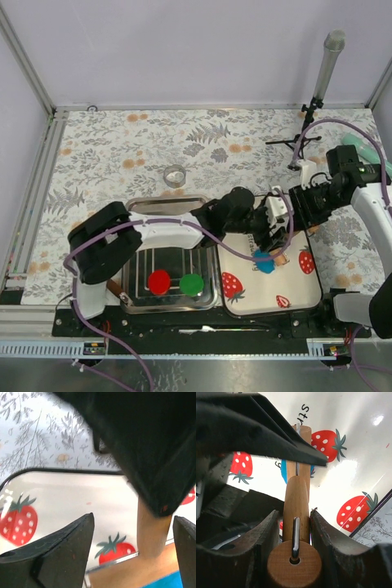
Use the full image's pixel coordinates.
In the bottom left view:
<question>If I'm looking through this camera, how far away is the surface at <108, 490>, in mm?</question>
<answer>Somewhere near 271 millimeters.</answer>
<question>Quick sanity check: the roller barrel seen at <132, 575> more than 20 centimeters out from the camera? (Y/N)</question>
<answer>N</answer>
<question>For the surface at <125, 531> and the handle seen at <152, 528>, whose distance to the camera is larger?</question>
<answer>The surface at <125, 531>, it's more distant.</answer>
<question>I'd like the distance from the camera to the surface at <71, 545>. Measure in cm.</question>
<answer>Maybe 10 centimeters.</answer>
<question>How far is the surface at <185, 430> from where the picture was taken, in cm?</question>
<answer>That's 6 centimeters.</answer>
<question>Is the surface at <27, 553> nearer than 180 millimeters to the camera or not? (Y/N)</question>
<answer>Y</answer>
